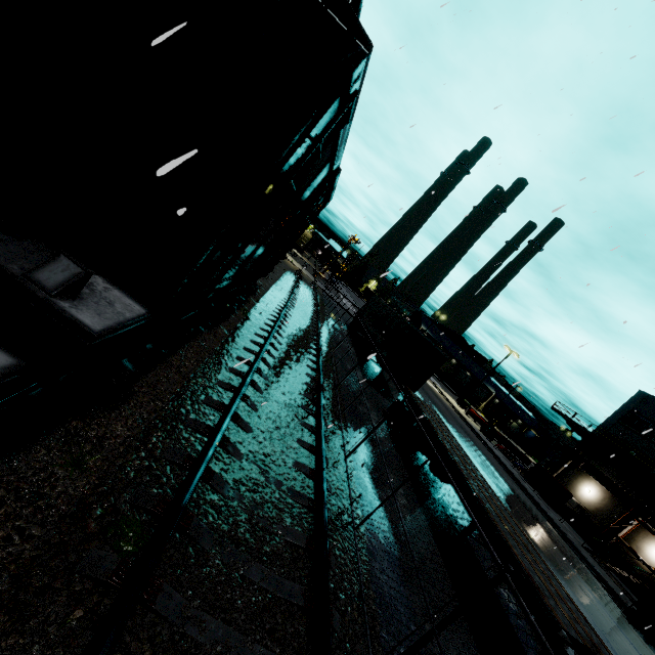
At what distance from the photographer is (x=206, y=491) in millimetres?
4172

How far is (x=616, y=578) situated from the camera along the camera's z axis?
23.9m

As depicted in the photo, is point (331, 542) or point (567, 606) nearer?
point (331, 542)

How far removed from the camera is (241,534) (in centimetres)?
406

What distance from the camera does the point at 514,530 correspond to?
8.55m

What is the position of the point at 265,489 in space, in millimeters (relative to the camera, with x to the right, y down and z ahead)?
(-948, 2482, 5012)

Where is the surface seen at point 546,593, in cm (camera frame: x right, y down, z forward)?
(435, 528, 652)

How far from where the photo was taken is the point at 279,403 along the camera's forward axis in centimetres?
761

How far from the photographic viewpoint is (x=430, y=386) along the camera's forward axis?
4131 cm

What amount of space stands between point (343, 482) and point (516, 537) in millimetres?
4999

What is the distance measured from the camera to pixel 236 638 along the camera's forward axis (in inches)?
123

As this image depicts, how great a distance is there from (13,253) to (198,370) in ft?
13.0

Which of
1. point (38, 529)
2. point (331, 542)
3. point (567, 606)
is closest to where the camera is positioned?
point (38, 529)

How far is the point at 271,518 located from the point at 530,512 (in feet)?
77.0

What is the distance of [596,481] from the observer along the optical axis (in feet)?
109

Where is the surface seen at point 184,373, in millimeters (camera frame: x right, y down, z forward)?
(-2634, 840, 6043)

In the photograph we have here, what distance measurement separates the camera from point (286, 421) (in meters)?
7.16

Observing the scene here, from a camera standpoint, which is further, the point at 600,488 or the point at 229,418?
the point at 600,488

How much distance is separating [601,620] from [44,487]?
64.7 ft

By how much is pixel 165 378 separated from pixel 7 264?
3198 millimetres

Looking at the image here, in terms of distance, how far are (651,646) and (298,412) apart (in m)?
22.3

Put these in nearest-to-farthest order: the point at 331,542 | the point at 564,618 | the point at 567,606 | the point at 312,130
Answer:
the point at 312,130
the point at 331,542
the point at 564,618
the point at 567,606

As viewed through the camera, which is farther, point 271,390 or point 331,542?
point 271,390
